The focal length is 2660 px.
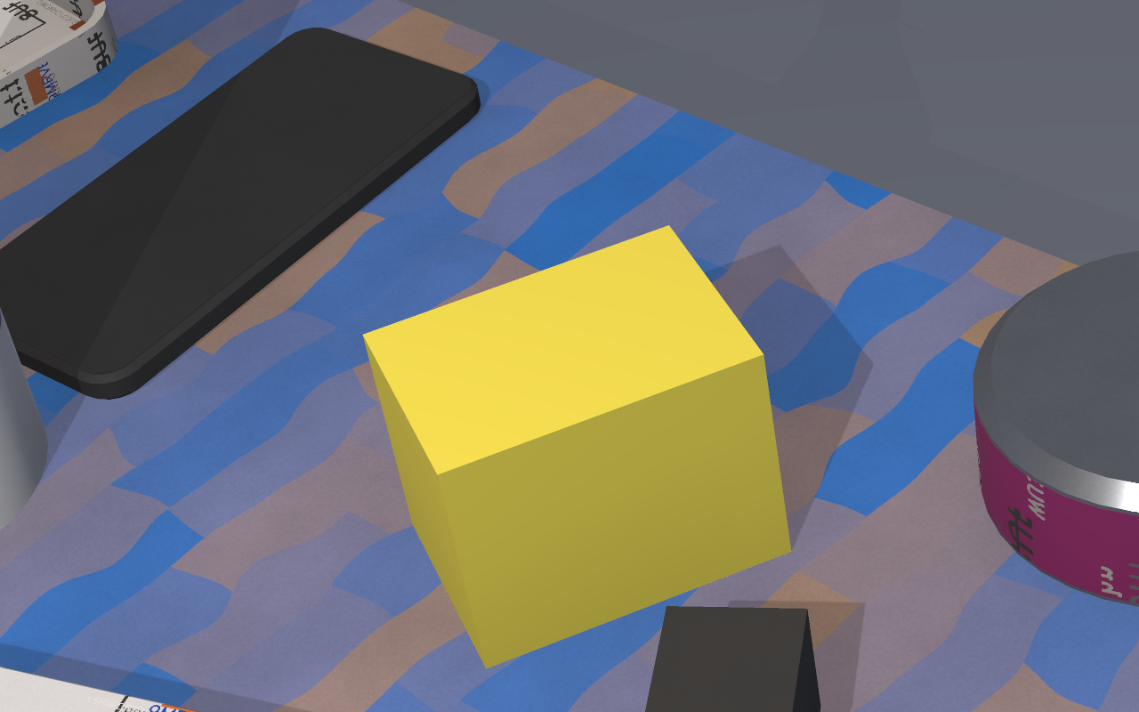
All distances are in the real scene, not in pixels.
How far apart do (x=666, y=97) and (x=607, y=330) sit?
5.411 feet

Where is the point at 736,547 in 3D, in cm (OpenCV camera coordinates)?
(3.6, 4.1, 57.6)

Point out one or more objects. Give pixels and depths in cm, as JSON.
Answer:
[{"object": "phone", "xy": [220, 206], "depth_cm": 70.3}]

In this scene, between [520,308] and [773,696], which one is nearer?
[773,696]

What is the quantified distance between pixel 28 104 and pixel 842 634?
324mm

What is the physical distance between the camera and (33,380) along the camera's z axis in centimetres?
67.1

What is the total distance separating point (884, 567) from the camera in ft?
1.884

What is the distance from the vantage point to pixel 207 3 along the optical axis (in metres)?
0.801

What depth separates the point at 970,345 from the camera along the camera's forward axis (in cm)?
62.6

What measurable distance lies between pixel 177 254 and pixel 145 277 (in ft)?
0.037

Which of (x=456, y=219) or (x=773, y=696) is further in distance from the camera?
(x=456, y=219)

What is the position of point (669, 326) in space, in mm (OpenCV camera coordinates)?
(21, -6, 558)

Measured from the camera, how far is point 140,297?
0.677m

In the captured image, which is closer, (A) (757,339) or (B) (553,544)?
(B) (553,544)

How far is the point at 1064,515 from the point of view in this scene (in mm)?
543

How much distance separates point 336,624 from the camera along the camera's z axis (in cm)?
58.7

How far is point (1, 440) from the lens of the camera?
622 millimetres

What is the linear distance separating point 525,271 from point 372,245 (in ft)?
0.147
